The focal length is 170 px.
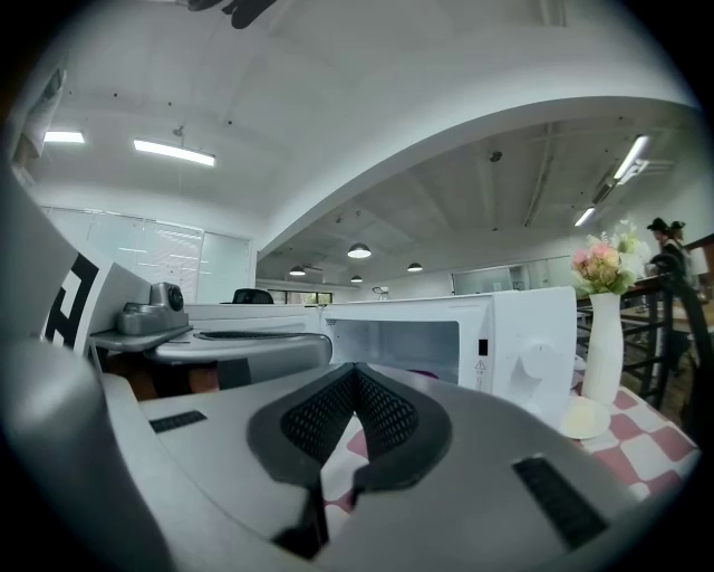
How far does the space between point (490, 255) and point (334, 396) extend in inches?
223.22

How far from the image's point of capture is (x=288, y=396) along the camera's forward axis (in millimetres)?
64

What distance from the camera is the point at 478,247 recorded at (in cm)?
431.0

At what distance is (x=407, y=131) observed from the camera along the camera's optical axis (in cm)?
106.1

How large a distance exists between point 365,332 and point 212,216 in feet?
11.505

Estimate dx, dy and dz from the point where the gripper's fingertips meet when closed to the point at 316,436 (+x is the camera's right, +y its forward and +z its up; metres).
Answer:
(-0.014, -0.041, -0.023)

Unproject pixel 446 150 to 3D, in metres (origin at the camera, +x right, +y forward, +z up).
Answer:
(0.675, 1.012, 1.030)

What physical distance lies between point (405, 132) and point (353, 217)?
2733 mm

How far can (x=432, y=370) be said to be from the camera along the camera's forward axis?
43.6 cm

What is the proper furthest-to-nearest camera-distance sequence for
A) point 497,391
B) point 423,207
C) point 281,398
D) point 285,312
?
point 423,207 → point 285,312 → point 497,391 → point 281,398

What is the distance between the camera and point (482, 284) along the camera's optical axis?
15.708ft

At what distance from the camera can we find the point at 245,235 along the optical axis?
9.231ft

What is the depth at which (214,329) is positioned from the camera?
20.4 cm

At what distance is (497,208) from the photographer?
2948mm

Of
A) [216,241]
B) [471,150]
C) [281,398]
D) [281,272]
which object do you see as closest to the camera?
[281,398]

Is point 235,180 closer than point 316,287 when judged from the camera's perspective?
Yes

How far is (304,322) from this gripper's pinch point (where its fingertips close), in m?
0.262

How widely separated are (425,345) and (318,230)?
409.0cm

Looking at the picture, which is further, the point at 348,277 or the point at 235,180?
the point at 348,277

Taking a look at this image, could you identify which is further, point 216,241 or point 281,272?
point 281,272

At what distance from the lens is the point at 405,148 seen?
3.480ft

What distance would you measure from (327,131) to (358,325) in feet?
8.268

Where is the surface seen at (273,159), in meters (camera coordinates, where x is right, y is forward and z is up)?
(-1.413, 2.243, 2.065)

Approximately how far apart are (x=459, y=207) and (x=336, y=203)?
2.939 metres

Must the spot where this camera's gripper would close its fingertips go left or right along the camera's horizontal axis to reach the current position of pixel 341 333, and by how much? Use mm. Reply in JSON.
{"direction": "left", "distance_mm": 40}

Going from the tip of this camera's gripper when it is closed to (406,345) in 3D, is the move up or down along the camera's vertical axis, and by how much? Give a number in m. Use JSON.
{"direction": "down", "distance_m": 0.147}

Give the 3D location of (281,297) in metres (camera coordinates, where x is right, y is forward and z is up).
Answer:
(-2.772, 5.706, -0.494)
